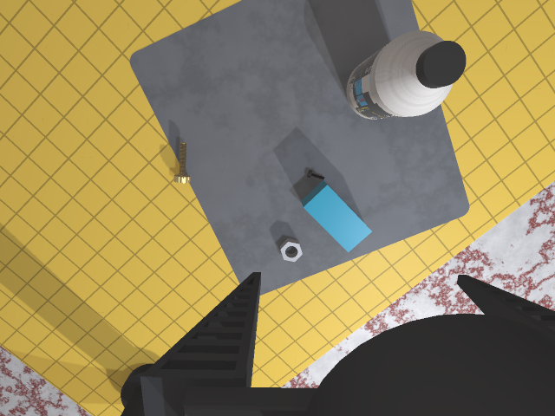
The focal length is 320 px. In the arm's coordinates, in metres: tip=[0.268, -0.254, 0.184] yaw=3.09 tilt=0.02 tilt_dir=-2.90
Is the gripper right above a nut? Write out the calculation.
Nut: at (293, 256)
Where the gripper would land: (303, 178)
Offset right in the picture ≈ -0.012 m
Offset up in the picture ≈ -0.103 m
Picture right, in the arm's axes = (cos(yaw), sin(yaw)) = (cos(3.09), sin(3.09)) = (-0.999, 0.052)
Picture up, in the arm's axes = (-sin(yaw), cos(yaw)) = (-0.052, -0.999)
Move = offset right × picture right + offset up × picture up = -0.012 × (-0.999, 0.052) + (-0.103) × (-0.052, -0.999) = (0.017, 0.102) m
Target = tip + move = (0.268, -0.254) + (0.017, 0.102) = (0.285, -0.152) m
Length of the move = √(0.017² + 0.102²) = 0.103 m
Lined up (within 0.02 m)? 0.103 ≥ 0.02, so no
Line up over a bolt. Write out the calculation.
Bolt: at (314, 175)
Where the gripper would land: (303, 178)
Offset right in the picture ≈ 0.013 m
Offset up in the picture ≈ 0.005 m
Picture right, in the arm's axes = (cos(yaw), sin(yaw)) = (cos(3.09), sin(3.09)) = (-0.999, 0.052)
Picture up, in the arm's axes = (-sin(yaw), cos(yaw)) = (-0.052, -0.999)
Move = offset right × picture right + offset up × picture up = 0.013 × (-0.999, 0.052) + 0.005 × (-0.052, -0.999) = (-0.013, -0.004) m
Target = tip + move = (0.268, -0.254) + (-0.013, -0.004) = (0.255, -0.258) m
Length of the move = √((-0.013)² + (-0.004)²) = 0.014 m
Lined up before moving (within 0.02 m)? 0.014 < 0.02, so yes
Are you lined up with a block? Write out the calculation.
Block: at (336, 216)
Where the gripper would land: (303, 178)
Offset right in the picture ≈ 0.037 m
Offset up in the picture ≈ -0.041 m
Picture right, in the arm's axes = (cos(yaw), sin(yaw)) = (cos(3.09), sin(3.09)) = (-0.999, 0.052)
Picture up, in the arm's axes = (-sin(yaw), cos(yaw)) = (-0.052, -0.999)
Move = offset right × picture right + offset up × picture up = 0.037 × (-0.999, 0.052) + (-0.041) × (-0.052, -0.999) = (-0.035, 0.043) m
Target = tip + move = (0.268, -0.254) + (-0.035, 0.043) = (0.233, -0.211) m
Length of the move = √((-0.035)² + 0.043²) = 0.055 m
Lined up (within 0.02 m)? 0.055 ≥ 0.02, so no
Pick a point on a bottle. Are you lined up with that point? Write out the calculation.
Bottle: at (406, 76)
Where the gripper would land: (303, 178)
Offset right in the picture ≈ 0.065 m
Offset up in the picture ≈ 0.101 m
Picture right, in the arm's axes = (cos(yaw), sin(yaw)) = (cos(3.09), sin(3.09)) = (-0.999, 0.052)
Picture up, in the arm's axes = (-sin(yaw), cos(yaw)) = (-0.052, -0.999)
Move = offset right × picture right + offset up × picture up = 0.065 × (-0.999, 0.052) + 0.101 × (-0.052, -0.999) = (-0.070, -0.098) m
Target = tip + move = (0.268, -0.254) + (-0.070, -0.098) = (0.198, -0.352) m
Length of the move = √((-0.070)² + (-0.098)²) = 0.120 m
Lined up (within 0.02 m)? 0.120 ≥ 0.02, so no
